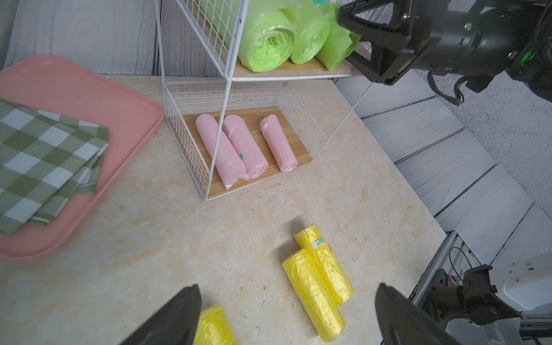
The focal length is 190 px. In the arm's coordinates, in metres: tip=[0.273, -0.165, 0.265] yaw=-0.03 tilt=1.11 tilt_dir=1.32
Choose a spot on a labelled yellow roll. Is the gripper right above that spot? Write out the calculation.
Labelled yellow roll: at (213, 333)
Spot straight below the gripper: (217, 312)
Error right in the image: about -0.002 m
Error up in the image: about -0.021 m
Image right, in the arm's axes = (cos(yaw), sin(yaw)) = (cos(-0.03), sin(-0.03)) = (1.000, -0.030)
Image up, in the arm's axes = (-sin(yaw), cos(yaw)) = (0.030, 1.000)
Move = error right * image right + error up * image up = -0.002 * (1.000, -0.030) + (-0.021) * (0.030, 1.000) = (-0.003, -0.021) m
New position = tip + move = (0.273, -0.165) + (-0.003, -0.021) = (0.270, -0.186) m
Distance to move = sqrt((-0.003)^2 + (-0.021)^2) = 0.021 m
Lined up (within 0.02 m)? 0.021 >= 0.02, so no
